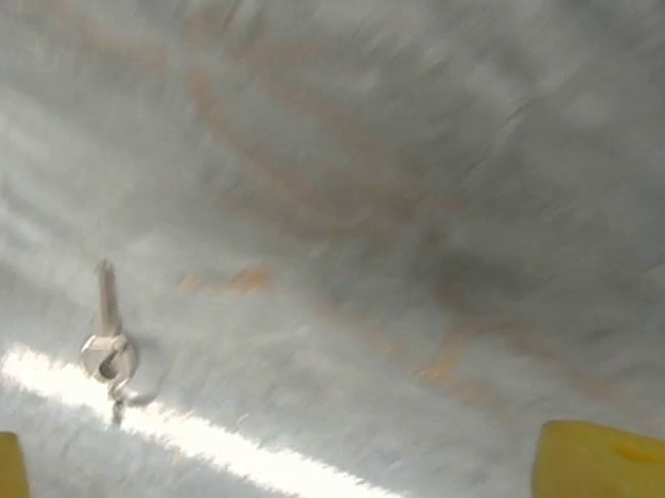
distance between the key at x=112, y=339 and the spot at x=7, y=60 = 76mm
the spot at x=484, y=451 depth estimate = 158mm
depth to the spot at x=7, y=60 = 166mm
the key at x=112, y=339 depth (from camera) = 169mm
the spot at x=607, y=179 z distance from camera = 147mm
